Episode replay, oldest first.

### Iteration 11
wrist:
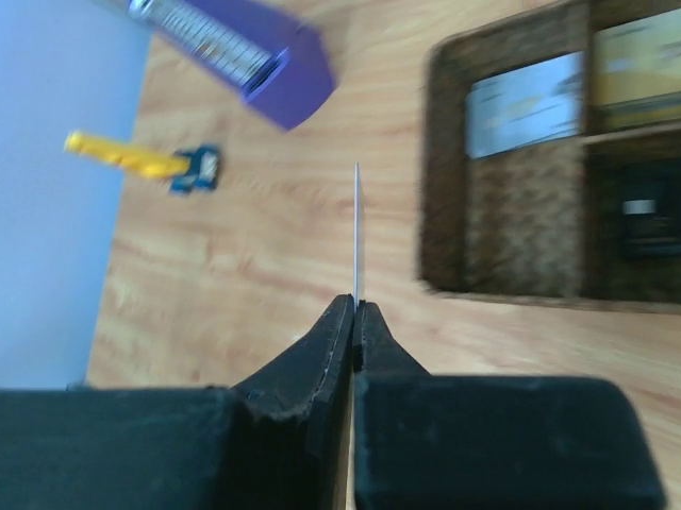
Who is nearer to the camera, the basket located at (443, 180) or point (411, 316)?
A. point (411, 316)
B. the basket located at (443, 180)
B
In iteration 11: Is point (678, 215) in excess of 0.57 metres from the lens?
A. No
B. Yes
A

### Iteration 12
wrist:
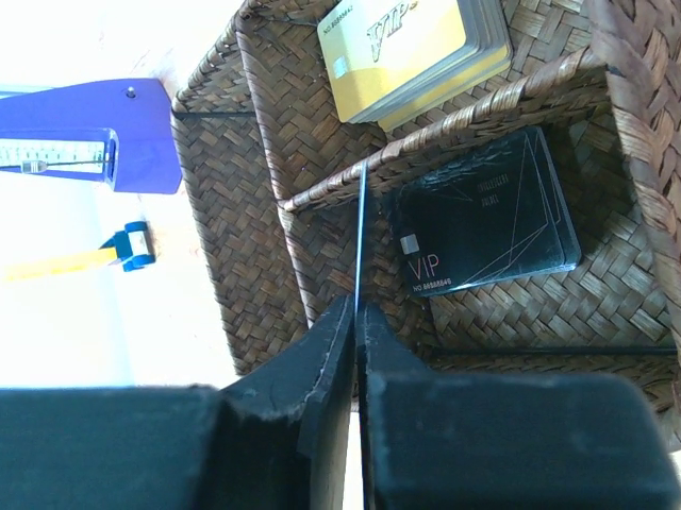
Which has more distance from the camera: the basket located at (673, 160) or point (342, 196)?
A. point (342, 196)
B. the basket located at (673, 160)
A
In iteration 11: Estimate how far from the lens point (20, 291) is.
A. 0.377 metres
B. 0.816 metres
B
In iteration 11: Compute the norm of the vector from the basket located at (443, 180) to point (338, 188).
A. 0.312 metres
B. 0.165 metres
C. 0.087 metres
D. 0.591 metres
B
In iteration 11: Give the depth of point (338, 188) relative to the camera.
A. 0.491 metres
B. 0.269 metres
A
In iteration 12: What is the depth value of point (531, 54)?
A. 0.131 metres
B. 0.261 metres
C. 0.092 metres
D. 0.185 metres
D
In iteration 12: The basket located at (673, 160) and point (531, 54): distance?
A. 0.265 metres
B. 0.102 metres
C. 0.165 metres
B
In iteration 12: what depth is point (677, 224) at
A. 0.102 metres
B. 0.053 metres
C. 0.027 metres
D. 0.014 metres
A
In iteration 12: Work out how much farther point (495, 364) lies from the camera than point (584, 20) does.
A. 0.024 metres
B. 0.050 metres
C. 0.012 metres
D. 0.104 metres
B
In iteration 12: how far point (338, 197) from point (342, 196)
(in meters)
0.003 metres
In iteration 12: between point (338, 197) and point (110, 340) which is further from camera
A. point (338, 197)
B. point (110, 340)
B
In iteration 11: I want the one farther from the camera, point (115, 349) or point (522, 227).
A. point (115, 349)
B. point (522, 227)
A
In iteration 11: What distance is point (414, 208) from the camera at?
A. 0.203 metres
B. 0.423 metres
B
